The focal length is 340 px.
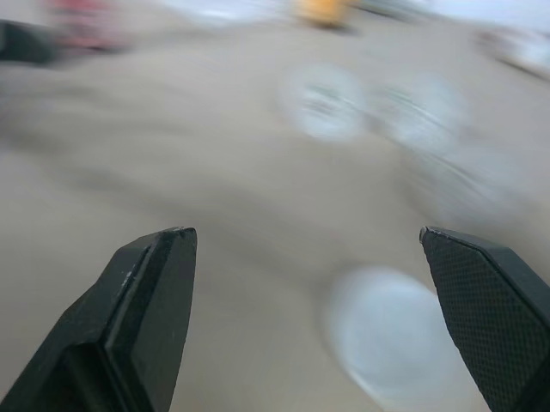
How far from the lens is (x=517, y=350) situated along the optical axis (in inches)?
2.45

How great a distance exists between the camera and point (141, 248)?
0.074 meters

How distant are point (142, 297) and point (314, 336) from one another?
0.123 meters

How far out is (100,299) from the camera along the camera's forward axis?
0.197 ft

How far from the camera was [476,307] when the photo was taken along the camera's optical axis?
0.074 metres

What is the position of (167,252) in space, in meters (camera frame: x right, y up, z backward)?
(-0.024, -0.011, -0.075)

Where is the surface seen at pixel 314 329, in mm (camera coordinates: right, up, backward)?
(20, -62, -169)

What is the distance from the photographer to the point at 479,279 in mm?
73

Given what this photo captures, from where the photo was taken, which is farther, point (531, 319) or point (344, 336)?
point (344, 336)

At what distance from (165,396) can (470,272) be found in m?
0.072

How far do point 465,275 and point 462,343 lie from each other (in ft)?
0.055

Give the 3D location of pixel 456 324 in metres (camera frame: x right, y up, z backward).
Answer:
(0.045, -0.030, -0.083)

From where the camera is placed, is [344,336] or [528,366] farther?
[344,336]

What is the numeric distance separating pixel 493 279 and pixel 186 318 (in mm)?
71

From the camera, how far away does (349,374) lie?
0.155 meters

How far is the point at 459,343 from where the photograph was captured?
82 mm

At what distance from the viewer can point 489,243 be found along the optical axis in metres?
0.078

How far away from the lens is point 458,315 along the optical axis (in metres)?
0.082

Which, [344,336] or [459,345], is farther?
[344,336]

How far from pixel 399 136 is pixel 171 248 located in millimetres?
274
